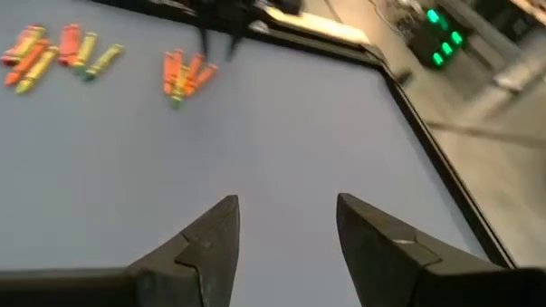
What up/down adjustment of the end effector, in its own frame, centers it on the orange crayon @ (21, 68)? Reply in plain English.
The up/down offset of the orange crayon @ (21, 68) from the tool axis, in the gripper's frame, is 3.7 centimeters up.
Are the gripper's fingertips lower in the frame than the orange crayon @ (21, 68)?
Yes.
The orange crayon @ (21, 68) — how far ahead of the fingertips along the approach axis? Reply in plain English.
To be level with the orange crayon @ (21, 68), the gripper must still advance 25.8 centimeters.
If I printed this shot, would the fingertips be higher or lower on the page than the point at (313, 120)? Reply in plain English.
The fingertips are lower in the shot.
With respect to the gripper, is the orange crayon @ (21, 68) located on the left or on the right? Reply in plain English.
Horizontally, the orange crayon @ (21, 68) is offset from the gripper to the left.
